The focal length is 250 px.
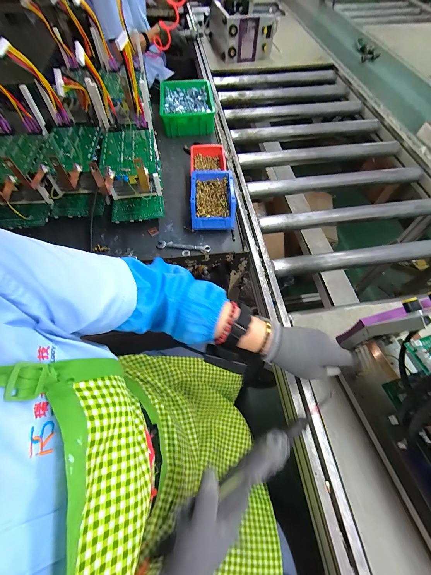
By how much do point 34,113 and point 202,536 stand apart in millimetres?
849

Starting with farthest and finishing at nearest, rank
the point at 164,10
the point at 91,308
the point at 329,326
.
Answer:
the point at 164,10, the point at 329,326, the point at 91,308

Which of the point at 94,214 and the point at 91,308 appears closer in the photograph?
the point at 91,308

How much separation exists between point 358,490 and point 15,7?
8.617 feet

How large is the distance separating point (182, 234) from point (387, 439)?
56.8cm

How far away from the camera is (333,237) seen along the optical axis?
1165 mm

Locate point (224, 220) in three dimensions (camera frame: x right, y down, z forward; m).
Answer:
(0.023, -0.161, 0.604)

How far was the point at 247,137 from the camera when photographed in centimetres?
93.1

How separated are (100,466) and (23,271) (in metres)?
0.179

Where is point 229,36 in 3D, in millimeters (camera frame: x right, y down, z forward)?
(63, -1152, 1149)

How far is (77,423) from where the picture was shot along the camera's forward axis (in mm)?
199

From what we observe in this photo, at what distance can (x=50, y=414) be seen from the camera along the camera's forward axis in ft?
0.670

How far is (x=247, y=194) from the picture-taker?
0.714 m

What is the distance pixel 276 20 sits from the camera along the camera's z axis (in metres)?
1.127

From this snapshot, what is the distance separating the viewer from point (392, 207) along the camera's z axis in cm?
72.4

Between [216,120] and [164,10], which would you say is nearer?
[216,120]

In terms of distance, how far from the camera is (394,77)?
4.081 ft

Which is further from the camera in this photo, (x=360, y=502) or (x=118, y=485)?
(x=360, y=502)

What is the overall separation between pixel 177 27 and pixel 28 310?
1.546 m

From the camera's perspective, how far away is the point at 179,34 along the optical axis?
117.3cm

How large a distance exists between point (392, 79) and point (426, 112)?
242 millimetres

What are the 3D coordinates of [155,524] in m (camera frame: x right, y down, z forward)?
(-0.090, 0.355, 0.374)

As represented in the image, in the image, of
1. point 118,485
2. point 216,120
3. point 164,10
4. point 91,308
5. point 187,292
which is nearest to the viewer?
point 118,485
